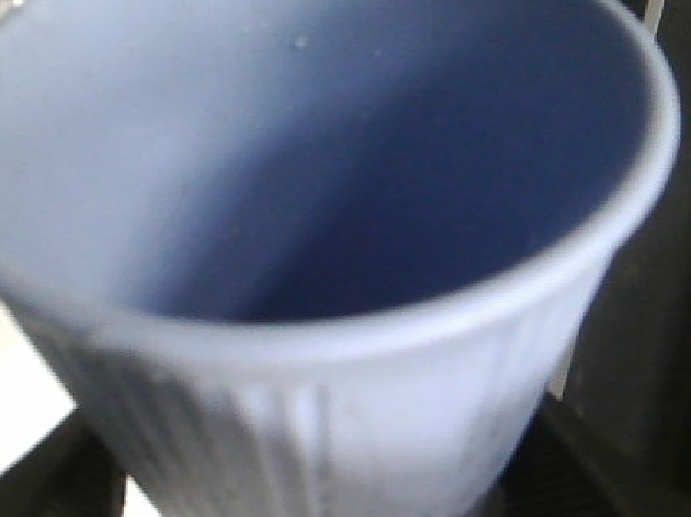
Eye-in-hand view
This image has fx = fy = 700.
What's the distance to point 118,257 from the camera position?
4.4 in.
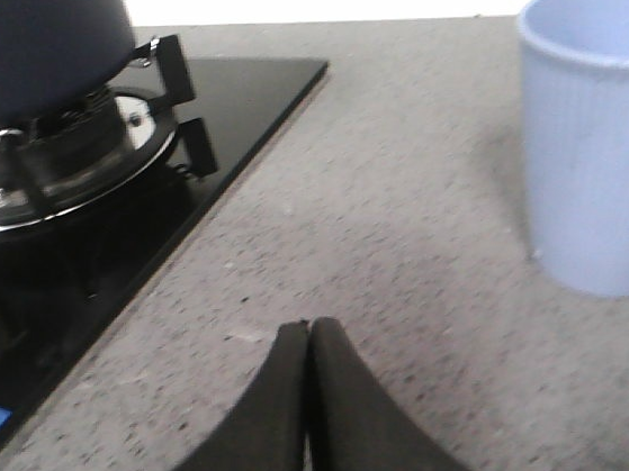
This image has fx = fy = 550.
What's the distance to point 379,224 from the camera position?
11.4 in.
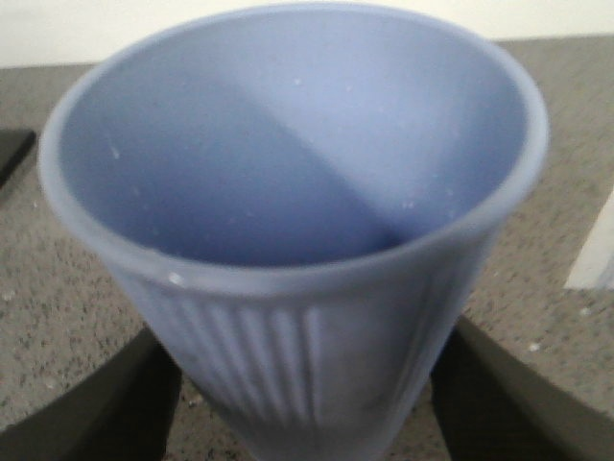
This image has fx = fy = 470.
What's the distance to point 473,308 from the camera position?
8.2 in.
